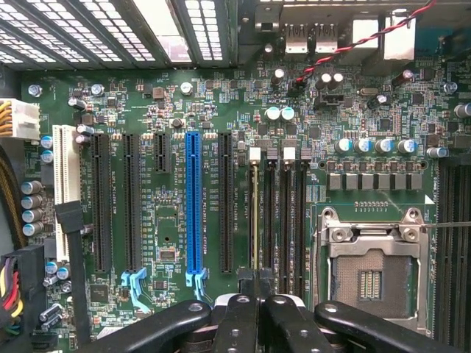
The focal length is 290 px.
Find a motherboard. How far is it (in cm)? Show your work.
Position in the image: (207, 174)
Endpoints: (28, 213), (439, 194)
Apparent span = √((439 − 28)² + (213 − 194)²) = 411 px
Physical span ≈ 26.9 cm
Depth = focal length × physical span / apparent span = 290 × 26.9 / 411 = 19.0 cm
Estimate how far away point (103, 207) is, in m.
0.187
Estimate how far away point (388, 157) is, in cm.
18.8
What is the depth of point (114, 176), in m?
0.192
